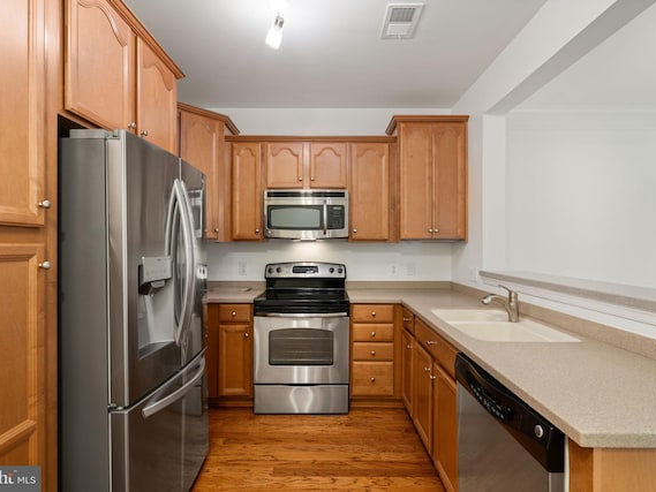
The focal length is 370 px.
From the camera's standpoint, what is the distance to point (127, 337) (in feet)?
4.34

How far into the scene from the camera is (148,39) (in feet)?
5.84

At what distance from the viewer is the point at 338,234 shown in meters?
3.11

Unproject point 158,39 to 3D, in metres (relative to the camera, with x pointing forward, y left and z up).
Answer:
(2.24, 1.04, 1.26)

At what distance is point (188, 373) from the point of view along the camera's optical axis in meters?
1.81

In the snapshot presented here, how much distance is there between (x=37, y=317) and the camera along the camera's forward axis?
1166 mm

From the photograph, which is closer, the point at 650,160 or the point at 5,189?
the point at 5,189

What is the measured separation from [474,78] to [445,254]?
4.94ft

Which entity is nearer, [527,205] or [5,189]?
[5,189]

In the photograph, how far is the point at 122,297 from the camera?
131 cm

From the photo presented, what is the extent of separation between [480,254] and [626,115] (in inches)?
79.7

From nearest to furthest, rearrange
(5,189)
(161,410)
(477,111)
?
(5,189) < (161,410) < (477,111)

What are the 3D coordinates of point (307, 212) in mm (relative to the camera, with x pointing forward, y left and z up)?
(3101, 175, 282)

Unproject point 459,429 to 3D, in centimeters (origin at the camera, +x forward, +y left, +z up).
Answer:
(161, -58, -81)

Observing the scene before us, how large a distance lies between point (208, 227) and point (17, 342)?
1.89 m

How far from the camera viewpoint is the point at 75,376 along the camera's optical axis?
1.31m

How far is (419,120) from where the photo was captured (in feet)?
9.88

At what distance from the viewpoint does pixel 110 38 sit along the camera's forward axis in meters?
1.51

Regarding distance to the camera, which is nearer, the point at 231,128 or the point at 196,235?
the point at 196,235

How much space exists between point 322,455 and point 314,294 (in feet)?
4.31

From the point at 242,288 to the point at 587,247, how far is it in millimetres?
3094

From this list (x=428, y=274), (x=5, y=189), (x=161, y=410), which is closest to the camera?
(x=5, y=189)

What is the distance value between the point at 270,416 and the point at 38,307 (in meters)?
2.03
